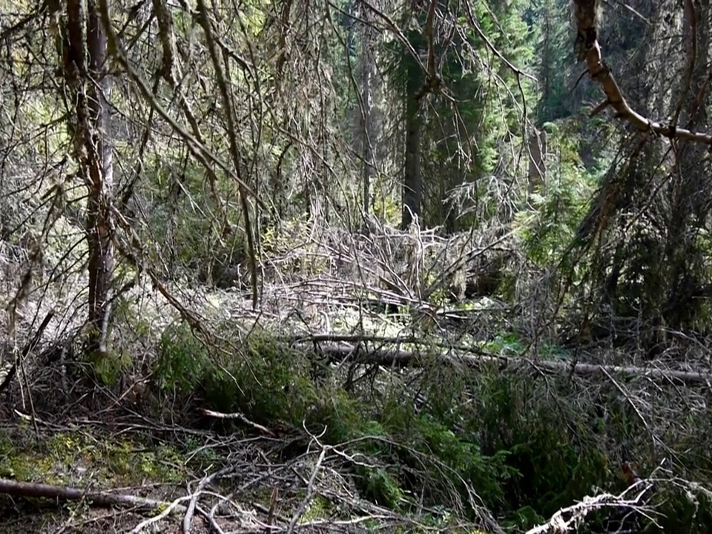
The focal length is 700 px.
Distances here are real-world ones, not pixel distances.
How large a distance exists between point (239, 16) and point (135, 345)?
2093 millimetres

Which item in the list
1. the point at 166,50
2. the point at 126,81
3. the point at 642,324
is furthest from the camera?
the point at 642,324

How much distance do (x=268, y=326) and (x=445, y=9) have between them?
232cm

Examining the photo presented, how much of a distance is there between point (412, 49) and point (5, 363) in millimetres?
3146

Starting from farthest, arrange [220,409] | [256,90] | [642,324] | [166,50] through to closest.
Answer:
1. [642,324]
2. [220,409]
3. [256,90]
4. [166,50]

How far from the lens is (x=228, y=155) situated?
4014mm

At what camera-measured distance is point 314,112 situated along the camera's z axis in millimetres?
3634

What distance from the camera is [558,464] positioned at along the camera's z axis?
4629 millimetres

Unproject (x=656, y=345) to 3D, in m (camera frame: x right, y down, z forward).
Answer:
(2.19, 0.58, 5.29)

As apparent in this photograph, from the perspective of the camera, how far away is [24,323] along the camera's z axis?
4080mm

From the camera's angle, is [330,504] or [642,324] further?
[642,324]

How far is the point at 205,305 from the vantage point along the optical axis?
443 centimetres

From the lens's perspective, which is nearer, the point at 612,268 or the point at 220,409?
the point at 220,409

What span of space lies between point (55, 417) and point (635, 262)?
4335 millimetres

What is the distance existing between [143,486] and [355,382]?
79.9 inches

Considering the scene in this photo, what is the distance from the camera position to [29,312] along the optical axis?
4563 mm

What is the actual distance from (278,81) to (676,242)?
3.51 meters

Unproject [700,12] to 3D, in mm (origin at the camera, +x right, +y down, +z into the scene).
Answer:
(2236, -1654, 4735)

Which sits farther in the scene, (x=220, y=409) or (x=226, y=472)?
(x=220, y=409)

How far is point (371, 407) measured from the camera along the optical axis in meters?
4.79

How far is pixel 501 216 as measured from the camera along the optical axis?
675 centimetres

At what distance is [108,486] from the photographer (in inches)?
131

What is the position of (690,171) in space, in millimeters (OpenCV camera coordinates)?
(2420, -693, 5279)
